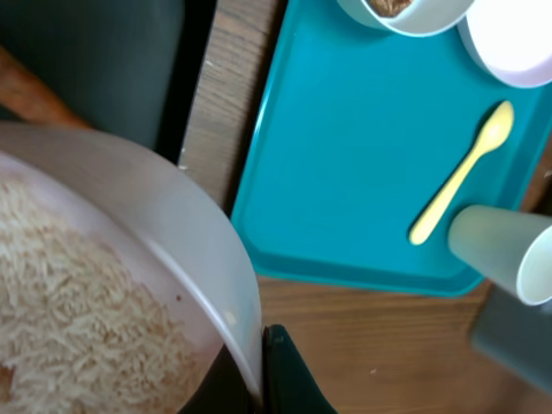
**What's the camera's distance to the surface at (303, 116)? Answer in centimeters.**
29

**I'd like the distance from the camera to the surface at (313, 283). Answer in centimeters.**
35

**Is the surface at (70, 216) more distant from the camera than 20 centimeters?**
Nope.

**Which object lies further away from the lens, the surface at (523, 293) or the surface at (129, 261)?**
surface at (523, 293)

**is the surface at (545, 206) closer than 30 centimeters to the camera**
Nope.

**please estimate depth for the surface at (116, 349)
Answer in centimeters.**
12

